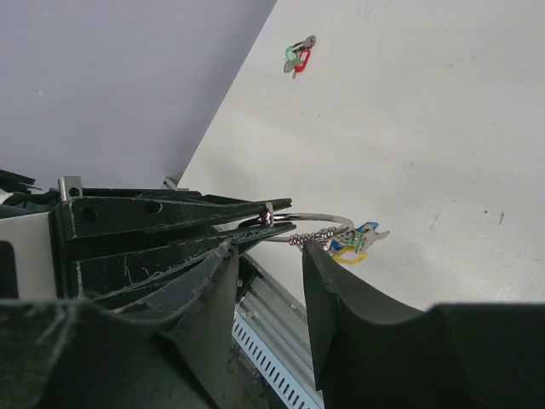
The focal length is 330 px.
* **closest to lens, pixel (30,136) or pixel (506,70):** Pixel (506,70)
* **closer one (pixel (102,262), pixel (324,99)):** Pixel (102,262)
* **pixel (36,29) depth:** 56 cm
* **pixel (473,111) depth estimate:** 41 cm
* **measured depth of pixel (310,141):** 57 cm
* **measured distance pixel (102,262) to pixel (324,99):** 49 cm
